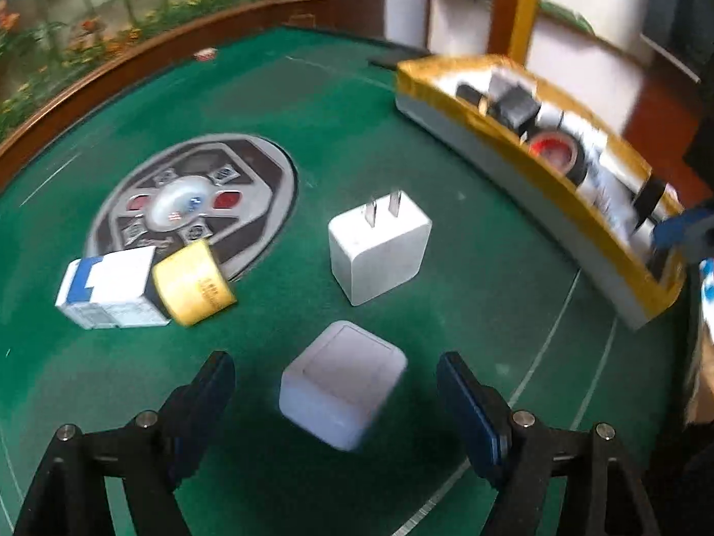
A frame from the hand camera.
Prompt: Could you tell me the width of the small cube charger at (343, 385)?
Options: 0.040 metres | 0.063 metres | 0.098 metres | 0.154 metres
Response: 0.040 metres

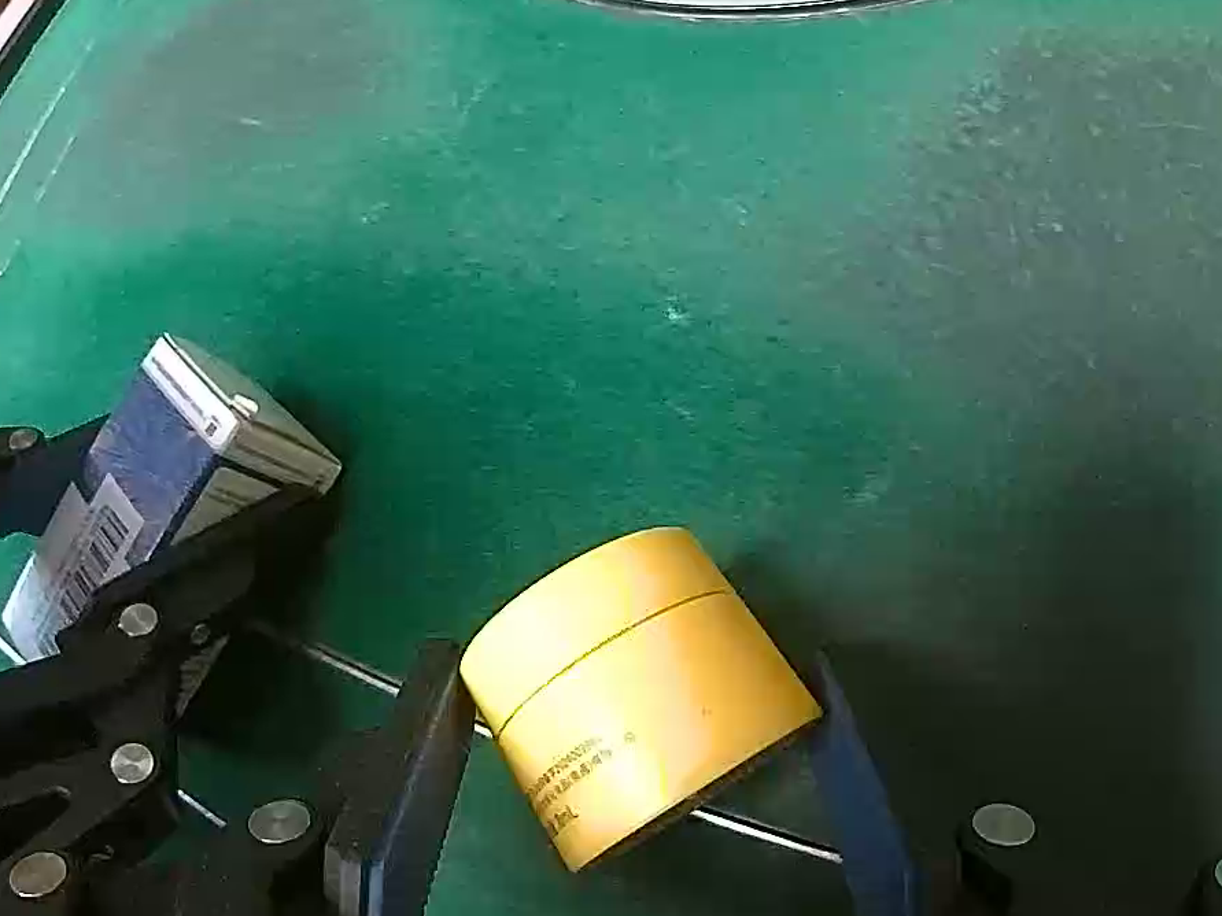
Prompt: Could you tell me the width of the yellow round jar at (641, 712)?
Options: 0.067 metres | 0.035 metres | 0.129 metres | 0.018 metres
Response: 0.035 metres

